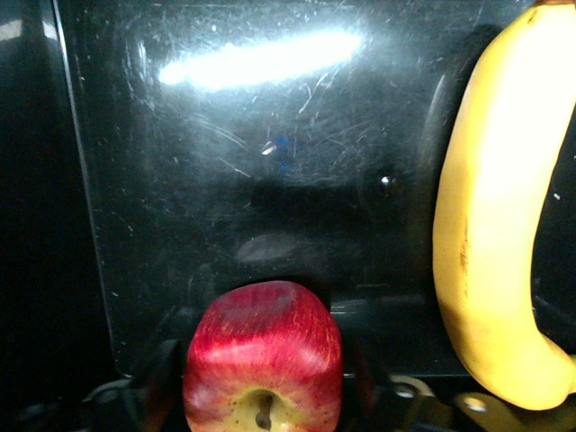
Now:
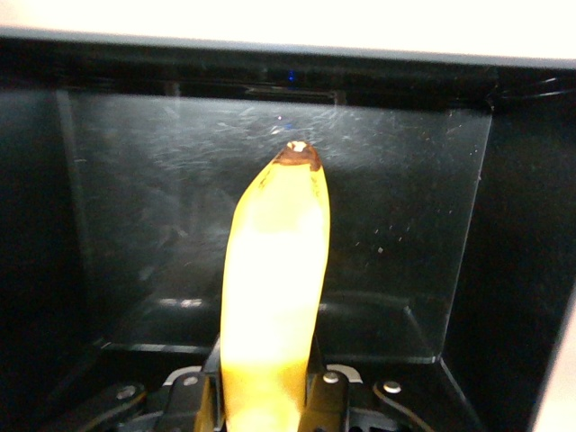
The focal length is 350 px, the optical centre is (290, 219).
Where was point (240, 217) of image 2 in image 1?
moved
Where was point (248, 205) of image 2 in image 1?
moved
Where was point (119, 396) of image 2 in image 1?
on the gripper
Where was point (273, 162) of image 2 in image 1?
moved
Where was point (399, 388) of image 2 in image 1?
on the gripper
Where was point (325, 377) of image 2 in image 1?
on the gripper
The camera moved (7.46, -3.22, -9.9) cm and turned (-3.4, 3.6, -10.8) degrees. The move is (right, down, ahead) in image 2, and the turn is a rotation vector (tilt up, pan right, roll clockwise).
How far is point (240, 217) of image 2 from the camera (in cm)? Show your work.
In image 1: it moved, so can't triangulate
Depth by eye ≈ 13.2 cm
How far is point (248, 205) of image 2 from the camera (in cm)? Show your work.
In image 1: it moved, so can't triangulate
Depth by eye ≈ 13.1 cm
